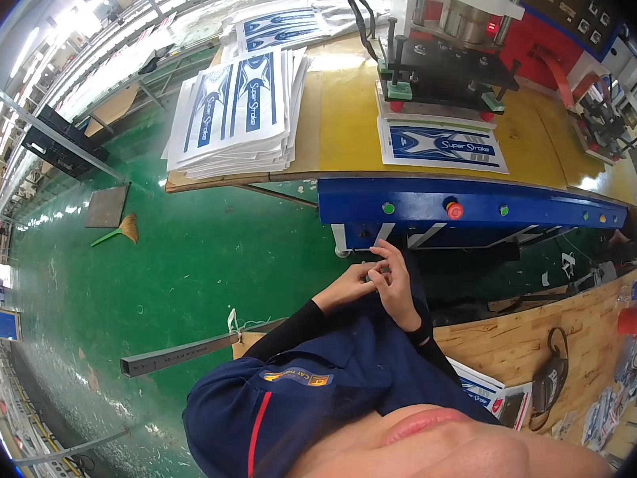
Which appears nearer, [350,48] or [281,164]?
[281,164]

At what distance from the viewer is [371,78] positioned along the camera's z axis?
55.2cm

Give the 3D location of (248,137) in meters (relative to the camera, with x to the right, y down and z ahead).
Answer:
(-0.128, -0.186, 0.408)

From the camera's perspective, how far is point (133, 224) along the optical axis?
1719 millimetres

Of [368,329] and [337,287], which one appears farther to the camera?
[337,287]

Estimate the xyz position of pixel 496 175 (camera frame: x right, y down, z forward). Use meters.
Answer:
(0.419, -0.151, 0.449)

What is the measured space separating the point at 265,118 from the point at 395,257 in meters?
0.35

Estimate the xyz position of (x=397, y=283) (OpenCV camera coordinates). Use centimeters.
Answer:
(13.4, 7.6, 39.9)

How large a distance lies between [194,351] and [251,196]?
52.30 inches

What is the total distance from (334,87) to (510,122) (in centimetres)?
50.5

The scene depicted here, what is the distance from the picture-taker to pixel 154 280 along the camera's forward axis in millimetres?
1595

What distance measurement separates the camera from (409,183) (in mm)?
491

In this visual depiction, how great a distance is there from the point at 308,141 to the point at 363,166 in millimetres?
141

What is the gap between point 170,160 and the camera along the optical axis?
1.368 ft

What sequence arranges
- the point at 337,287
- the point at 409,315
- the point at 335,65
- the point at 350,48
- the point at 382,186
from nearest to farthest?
the point at 409,315
the point at 337,287
the point at 382,186
the point at 350,48
the point at 335,65

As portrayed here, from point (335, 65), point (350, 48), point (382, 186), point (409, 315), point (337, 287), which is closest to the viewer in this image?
point (409, 315)

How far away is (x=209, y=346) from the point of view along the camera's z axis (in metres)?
0.53

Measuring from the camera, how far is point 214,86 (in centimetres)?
46.4

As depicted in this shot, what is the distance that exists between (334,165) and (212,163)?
0.25 metres

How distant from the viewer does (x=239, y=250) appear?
5.090ft

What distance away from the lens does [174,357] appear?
0.38m

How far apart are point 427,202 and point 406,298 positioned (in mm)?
233

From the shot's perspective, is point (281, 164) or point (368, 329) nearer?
point (368, 329)
